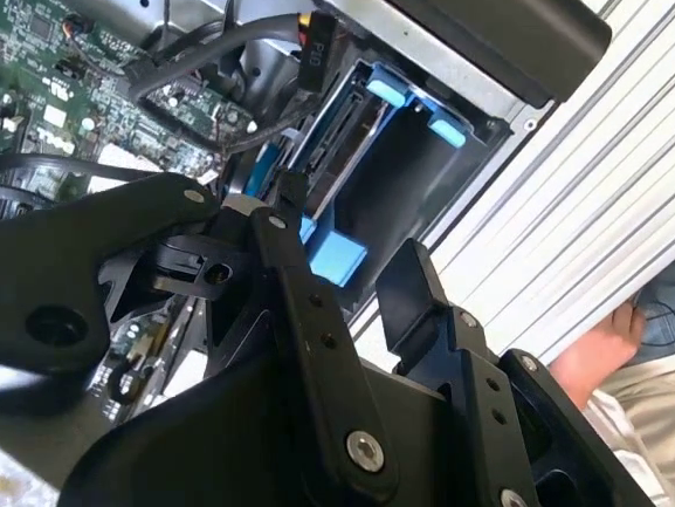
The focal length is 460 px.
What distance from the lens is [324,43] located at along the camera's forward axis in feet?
0.45

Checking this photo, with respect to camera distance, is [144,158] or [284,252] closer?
[284,252]

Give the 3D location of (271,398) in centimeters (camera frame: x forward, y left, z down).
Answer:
(7.4, 1.0, 2.3)

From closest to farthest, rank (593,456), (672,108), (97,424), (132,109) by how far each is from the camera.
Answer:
(97,424) → (593,456) → (132,109) → (672,108)

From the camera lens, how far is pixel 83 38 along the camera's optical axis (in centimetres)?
29.6

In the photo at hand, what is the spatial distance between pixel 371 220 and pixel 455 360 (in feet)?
0.60

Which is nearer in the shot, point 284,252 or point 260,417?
point 260,417

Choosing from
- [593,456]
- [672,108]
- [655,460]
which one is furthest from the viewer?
[655,460]

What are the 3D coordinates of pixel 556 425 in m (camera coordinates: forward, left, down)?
(0.098, -0.046, 0.036)

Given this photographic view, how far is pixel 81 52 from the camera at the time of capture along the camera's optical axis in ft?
0.96

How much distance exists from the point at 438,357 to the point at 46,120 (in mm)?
335

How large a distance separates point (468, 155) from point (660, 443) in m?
0.60

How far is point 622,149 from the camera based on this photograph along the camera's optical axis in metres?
0.36

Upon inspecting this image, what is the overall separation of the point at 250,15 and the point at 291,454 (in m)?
0.21

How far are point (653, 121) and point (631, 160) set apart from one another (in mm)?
33

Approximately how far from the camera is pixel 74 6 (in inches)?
11.62

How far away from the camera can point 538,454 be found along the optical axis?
0.324ft

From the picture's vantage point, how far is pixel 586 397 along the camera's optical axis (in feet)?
2.00

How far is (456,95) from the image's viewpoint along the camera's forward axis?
188 mm

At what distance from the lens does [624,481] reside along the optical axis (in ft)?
0.29

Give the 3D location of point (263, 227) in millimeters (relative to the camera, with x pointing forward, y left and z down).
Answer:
(111, 18, -6)

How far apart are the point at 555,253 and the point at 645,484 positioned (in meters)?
0.34
